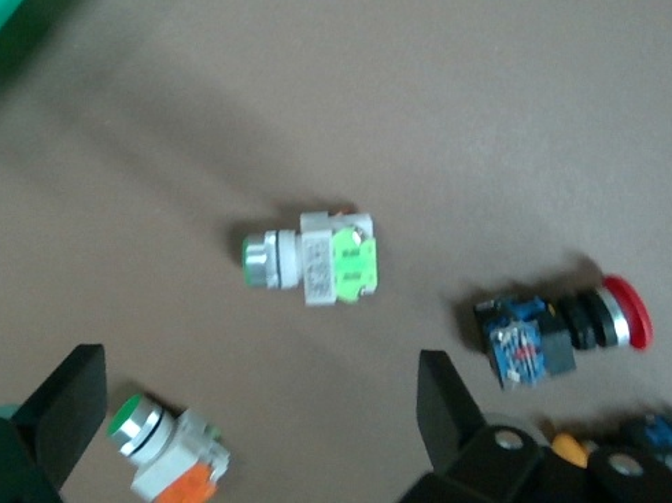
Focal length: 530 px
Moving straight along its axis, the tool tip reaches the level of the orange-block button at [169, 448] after 10.0cm.
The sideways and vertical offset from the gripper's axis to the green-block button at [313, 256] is 1.8cm right and 2.0cm up.
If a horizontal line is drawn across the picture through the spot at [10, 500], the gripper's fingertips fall above it.
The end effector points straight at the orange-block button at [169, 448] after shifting 5.5cm left and 8.5cm down.
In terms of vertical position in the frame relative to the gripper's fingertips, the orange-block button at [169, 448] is further down.
